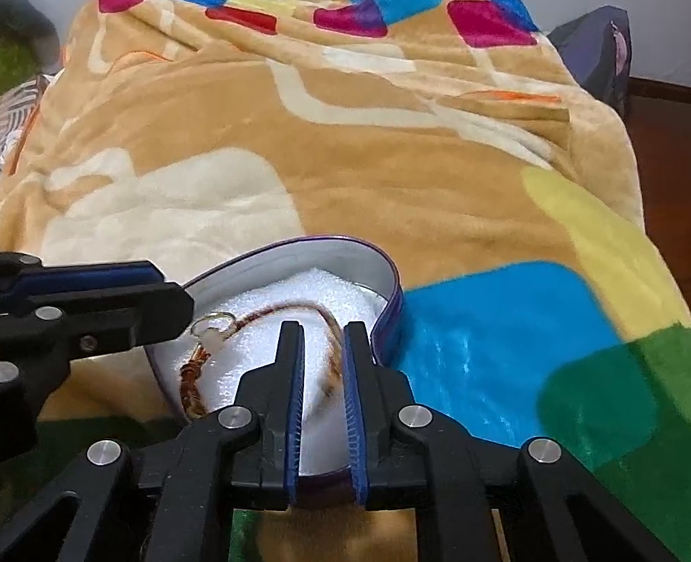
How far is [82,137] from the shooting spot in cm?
28.6

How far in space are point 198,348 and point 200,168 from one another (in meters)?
0.140

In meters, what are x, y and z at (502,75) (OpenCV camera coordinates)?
(0.194, -0.238, 0.434)

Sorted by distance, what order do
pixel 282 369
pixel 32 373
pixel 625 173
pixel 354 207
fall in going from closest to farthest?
1. pixel 32 373
2. pixel 282 369
3. pixel 354 207
4. pixel 625 173

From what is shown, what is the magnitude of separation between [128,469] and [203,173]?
21.3cm

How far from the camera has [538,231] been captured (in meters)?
0.195

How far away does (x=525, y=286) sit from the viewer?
0.180 metres

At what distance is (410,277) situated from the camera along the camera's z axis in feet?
0.628

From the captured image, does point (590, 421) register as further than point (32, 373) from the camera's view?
Yes

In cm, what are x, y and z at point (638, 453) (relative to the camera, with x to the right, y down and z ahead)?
(11.7, 7.2, 12.6)

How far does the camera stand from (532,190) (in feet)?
0.724

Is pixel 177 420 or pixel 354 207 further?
pixel 354 207

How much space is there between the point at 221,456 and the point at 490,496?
0.051m

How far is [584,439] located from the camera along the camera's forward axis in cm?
13.3

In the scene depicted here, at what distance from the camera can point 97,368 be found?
0.158 m

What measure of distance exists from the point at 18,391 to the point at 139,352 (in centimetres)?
11.4

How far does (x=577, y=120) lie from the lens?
1.146 ft

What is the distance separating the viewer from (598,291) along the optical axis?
0.577 feet

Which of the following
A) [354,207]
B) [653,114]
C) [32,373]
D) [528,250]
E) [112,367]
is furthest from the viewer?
[653,114]

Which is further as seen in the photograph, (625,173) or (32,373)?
(625,173)

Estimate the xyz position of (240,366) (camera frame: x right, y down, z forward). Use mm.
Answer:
(-38, 32, 148)

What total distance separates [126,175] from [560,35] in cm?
134.7

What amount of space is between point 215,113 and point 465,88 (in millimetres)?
274
